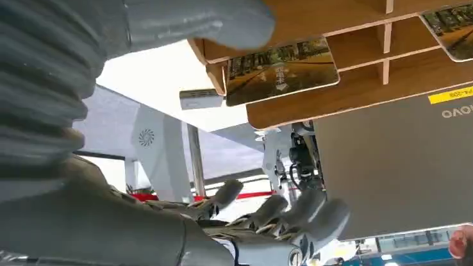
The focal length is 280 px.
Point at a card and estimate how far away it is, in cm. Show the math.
Location: (288, 70)
Endpoints: (225, 83), (332, 59)
Apparent size = √((332 - 225)² + (83 - 59)²) = 110 px
Physical size ≈ 5.7 cm
Depth = focal length · physical size / apparent size = 280 · 5.7 / 110 = 14.5 cm
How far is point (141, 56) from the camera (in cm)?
34.7
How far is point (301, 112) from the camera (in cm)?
19.7
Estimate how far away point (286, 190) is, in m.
2.136
